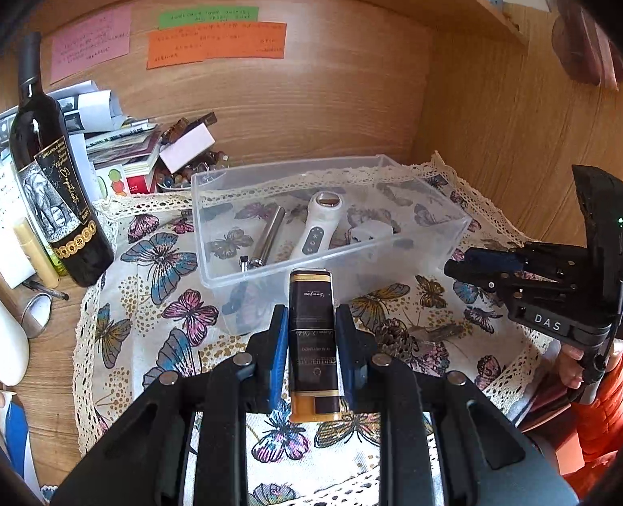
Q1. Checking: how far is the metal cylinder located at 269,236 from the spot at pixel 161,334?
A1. 15.5 cm.

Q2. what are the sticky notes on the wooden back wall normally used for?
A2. They're normally used for jotting down short reminders and sticking them where they'll be seen.

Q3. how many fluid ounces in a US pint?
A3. 16 US fluid ounces

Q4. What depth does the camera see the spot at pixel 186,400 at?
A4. 6.2 cm.

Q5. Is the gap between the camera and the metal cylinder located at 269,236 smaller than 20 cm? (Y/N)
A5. N.

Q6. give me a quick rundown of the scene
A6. A black two-jaw gripper is at a wooden desk or shelf covered with a lace-edged butterfly cloth, with a dark box with gold trim between its jaws. Behind that is a clear plastic bin with a few small items in it, and a dark bottle, papers and sticky notes are around the back and left. A second black gripper is on the right with part of a person's hand next to it.

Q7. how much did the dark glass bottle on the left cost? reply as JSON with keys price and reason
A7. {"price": null, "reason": "can't tell the price from the photo"}

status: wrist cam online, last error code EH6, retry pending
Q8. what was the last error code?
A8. The last error code was EH6.

